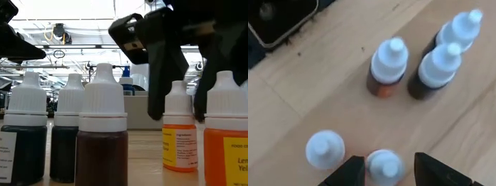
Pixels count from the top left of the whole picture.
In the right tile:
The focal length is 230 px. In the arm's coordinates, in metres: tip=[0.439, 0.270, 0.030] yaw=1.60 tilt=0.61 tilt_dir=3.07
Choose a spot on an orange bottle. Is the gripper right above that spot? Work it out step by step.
Orange bottle: at (385, 169)
Spot straight below the gripper: (388, 162)
Error right in the picture ≈ -0.002 m
Error up in the picture ≈ -0.003 m
Picture right, in the arm's axes = (cos(yaw), sin(yaw)) = (cos(1.60), sin(1.60)) = (-0.029, 1.000)
Picture up, in the arm's axes = (-sin(yaw), cos(yaw)) = (-1.000, -0.029)
Move = error right × picture right + error up × picture up = -0.002 × (-0.029, 1.000) + (-0.003) × (-1.000, -0.029) = (0.003, -0.002) m
Goal = tip + move = (0.439, 0.270) + (0.003, -0.002) = (0.442, 0.268) m
Length of the move = √(0.003² + (-0.002)²) = 0.004 m
Lined up (within 0.02 m)? 0.004 < 0.02, so yes
